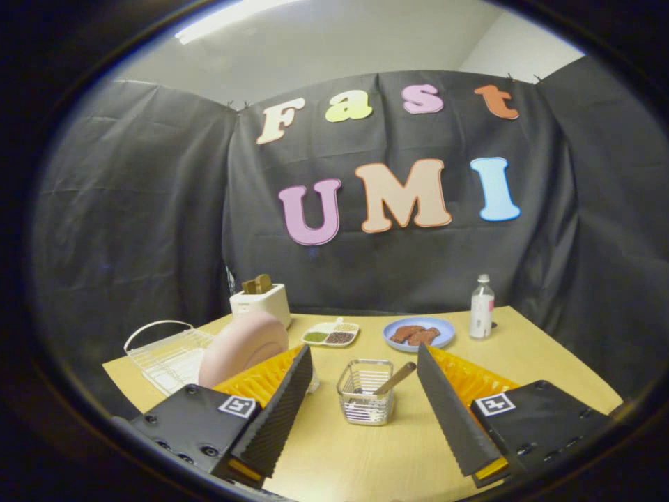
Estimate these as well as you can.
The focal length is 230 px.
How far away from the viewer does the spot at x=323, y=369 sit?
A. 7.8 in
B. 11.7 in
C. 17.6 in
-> C.
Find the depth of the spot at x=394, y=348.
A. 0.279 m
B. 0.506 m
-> B.
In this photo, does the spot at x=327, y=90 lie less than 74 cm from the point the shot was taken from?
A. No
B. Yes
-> A.
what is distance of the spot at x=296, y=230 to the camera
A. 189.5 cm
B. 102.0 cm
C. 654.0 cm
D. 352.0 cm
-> B.
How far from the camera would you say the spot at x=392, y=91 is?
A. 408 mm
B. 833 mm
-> B.
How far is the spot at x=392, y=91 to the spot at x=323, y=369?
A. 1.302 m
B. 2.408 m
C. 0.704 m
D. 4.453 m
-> A.
